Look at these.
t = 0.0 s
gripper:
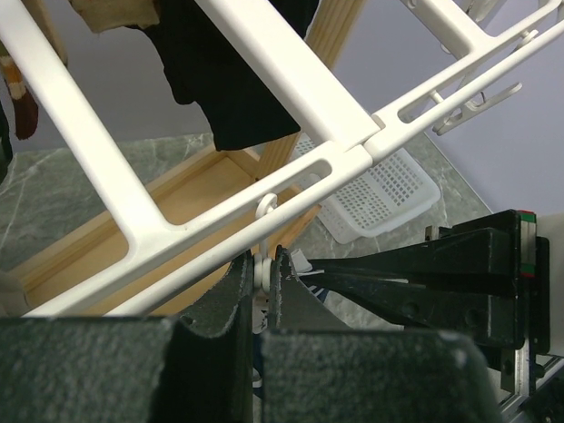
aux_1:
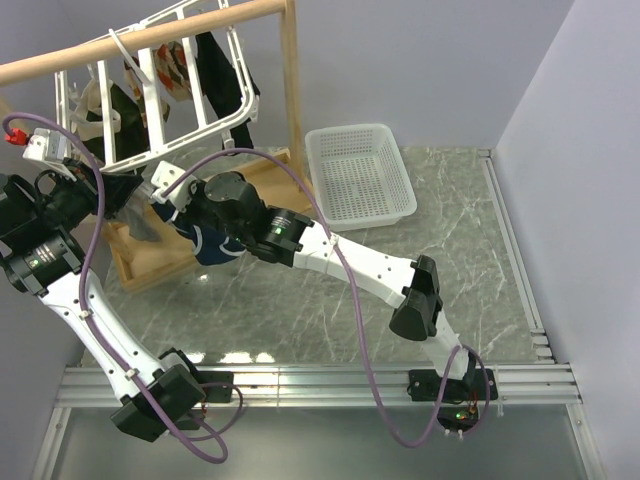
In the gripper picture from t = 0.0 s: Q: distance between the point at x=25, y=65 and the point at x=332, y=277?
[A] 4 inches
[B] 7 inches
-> B
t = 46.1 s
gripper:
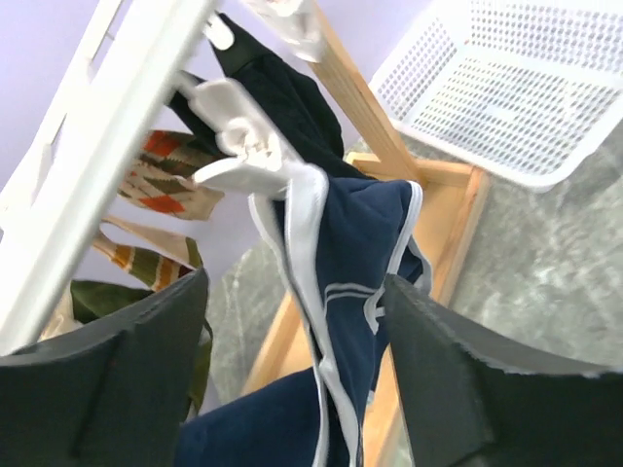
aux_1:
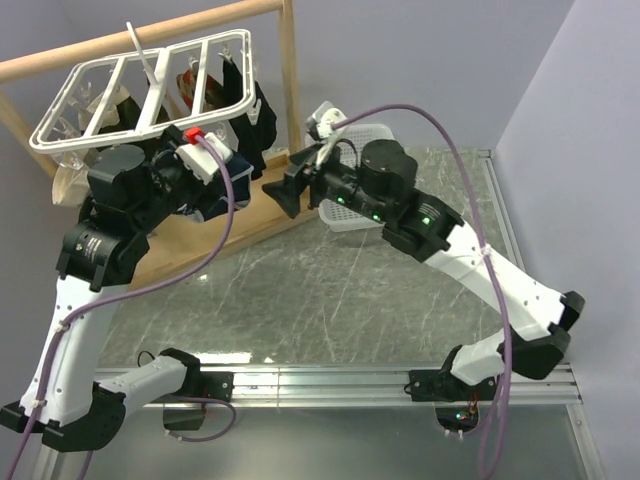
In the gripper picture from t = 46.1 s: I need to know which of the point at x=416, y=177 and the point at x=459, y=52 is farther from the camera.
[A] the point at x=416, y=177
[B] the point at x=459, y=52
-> B
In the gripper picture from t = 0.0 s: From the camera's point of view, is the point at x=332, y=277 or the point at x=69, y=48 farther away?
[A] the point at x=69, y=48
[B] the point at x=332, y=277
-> A
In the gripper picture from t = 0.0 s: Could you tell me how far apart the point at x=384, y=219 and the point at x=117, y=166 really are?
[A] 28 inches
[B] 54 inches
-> A
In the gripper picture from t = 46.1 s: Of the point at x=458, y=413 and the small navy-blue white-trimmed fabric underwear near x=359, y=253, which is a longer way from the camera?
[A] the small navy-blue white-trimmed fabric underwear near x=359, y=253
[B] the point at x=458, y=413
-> A
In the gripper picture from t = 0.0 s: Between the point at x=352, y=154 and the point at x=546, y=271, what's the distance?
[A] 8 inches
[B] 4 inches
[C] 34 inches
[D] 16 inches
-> B
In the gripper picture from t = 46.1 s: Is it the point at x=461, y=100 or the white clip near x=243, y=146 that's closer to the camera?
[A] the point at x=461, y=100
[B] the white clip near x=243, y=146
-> B
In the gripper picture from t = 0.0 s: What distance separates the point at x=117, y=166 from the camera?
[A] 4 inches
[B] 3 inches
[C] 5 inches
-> C
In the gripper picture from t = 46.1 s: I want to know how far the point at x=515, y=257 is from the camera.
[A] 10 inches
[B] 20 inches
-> B
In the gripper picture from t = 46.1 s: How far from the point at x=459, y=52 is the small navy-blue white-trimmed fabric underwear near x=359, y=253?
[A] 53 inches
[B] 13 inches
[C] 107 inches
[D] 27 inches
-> D
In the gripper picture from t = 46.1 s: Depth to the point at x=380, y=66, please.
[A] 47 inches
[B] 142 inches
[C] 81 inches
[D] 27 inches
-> D
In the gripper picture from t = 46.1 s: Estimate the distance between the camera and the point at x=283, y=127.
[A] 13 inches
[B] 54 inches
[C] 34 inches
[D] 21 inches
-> A
